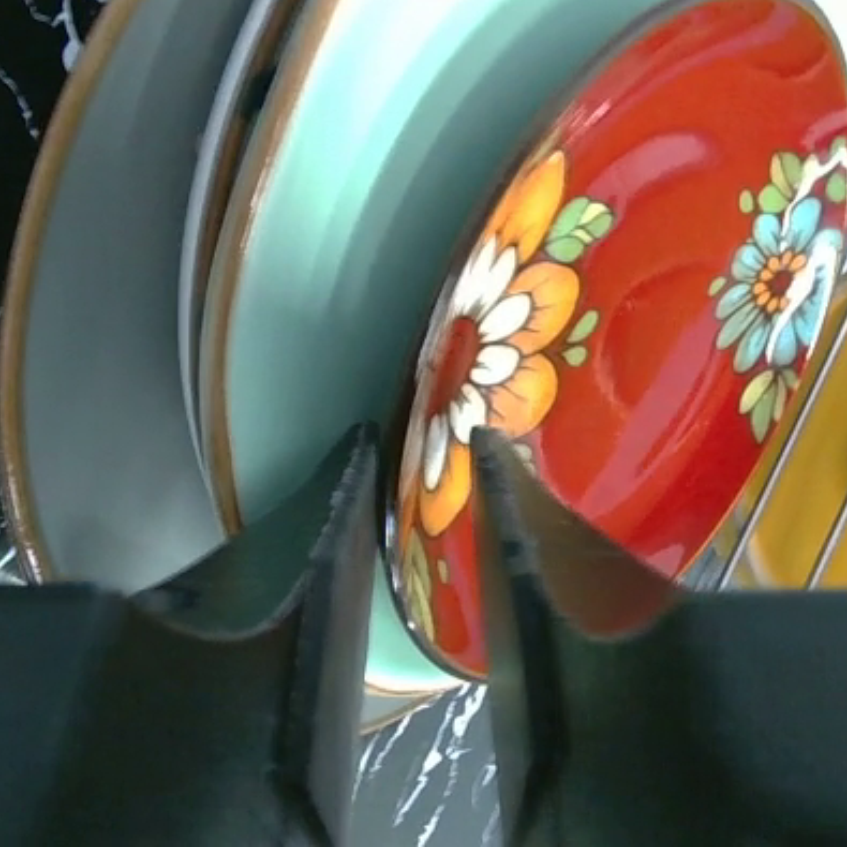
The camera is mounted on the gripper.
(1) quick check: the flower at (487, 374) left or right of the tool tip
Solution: right
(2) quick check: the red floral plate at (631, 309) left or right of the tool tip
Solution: right
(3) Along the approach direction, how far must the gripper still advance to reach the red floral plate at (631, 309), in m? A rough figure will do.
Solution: 0.04m
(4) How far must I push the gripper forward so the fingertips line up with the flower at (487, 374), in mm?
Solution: 8mm
